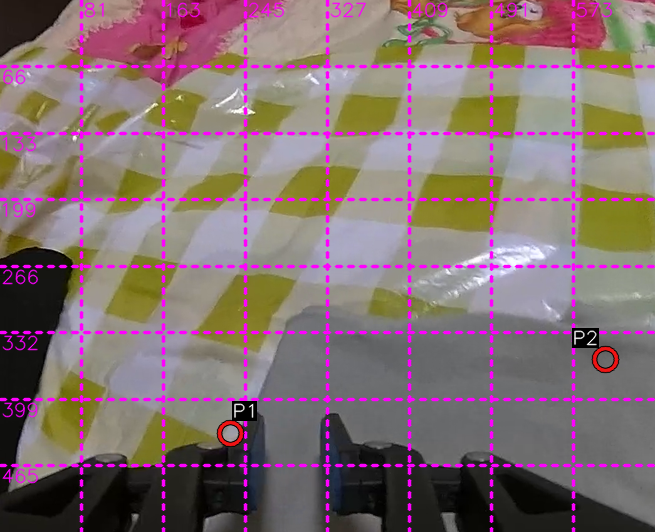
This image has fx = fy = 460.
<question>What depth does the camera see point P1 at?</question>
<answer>About 251 mm from the camera.</answer>
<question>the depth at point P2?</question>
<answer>I'd estimate 166 mm.</answer>
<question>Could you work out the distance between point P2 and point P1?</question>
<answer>201 mm or so.</answer>
